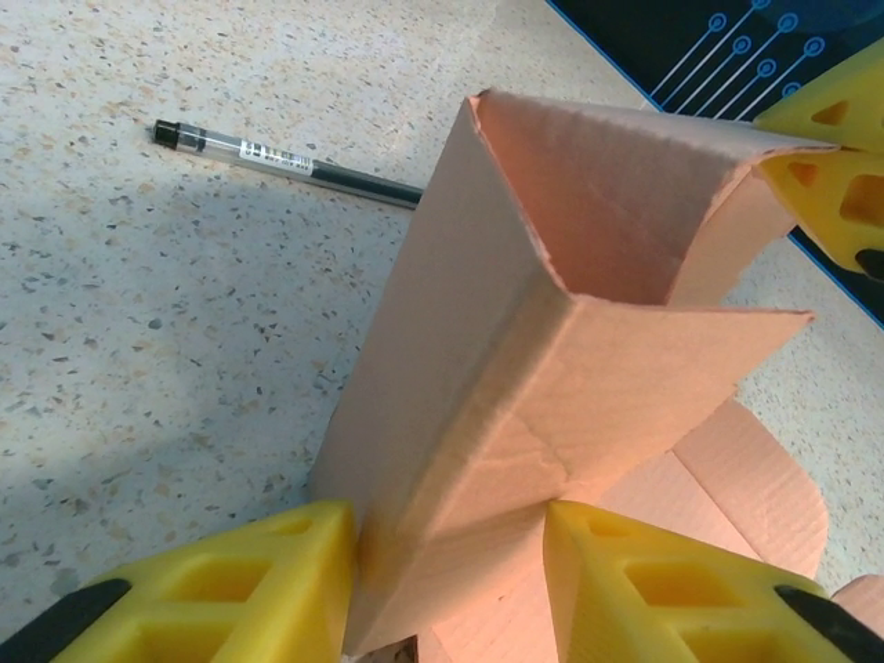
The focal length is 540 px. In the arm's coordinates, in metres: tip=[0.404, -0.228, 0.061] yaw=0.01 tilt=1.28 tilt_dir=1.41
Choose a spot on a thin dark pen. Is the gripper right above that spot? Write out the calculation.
Thin dark pen: at (283, 156)
Spot straight below the gripper: (449, 528)
Offset right in the picture ≈ -0.051 m
Offset up in the picture ≈ 0.139 m
Picture right, in the arm's axes = (cos(yaw), sin(yaw)) = (cos(0.01), sin(0.01)) = (1.000, 0.010)
Picture up, in the arm's axes = (-sin(yaw), cos(yaw)) = (-0.010, 1.000)
Move = offset right · picture right + offset up · picture up = -0.051 · (1.000, 0.010) + 0.139 · (-0.010, 1.000) = (-0.052, 0.138) m
New position = tip + move = (0.404, -0.228) + (-0.052, 0.138) = (0.352, -0.090) m
Distance to move = √((-0.052)² + 0.138²) = 0.147 m
Lined up (within 0.02 m)? 0.147 ≥ 0.02, so no
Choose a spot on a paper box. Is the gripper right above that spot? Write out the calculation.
Paper box: at (553, 359)
Spot straight below the gripper: (449, 528)
Offset right in the picture ≈ -0.013 m (measured parallel to the ground, though from here the point appears right of the landing spot)
Offset up in the picture ≈ 0.000 m
Picture right, in the arm's axes = (cos(yaw), sin(yaw)) = (cos(0.01), sin(0.01)) = (1.000, 0.010)
Picture up, in the arm's axes = (-sin(yaw), cos(yaw)) = (-0.010, 1.000)
Move = offset right · picture right + offset up · picture up = -0.013 · (1.000, 0.010) + 0.000 · (-0.010, 1.000) = (-0.013, 0.000) m
New position = tip + move = (0.404, -0.228) + (-0.013, 0.000) = (0.391, -0.228) m
Distance to move = √((-0.013)² + 0.000²) = 0.013 m
Lined up (within 0.02 m)? 0.013 < 0.02, so yes
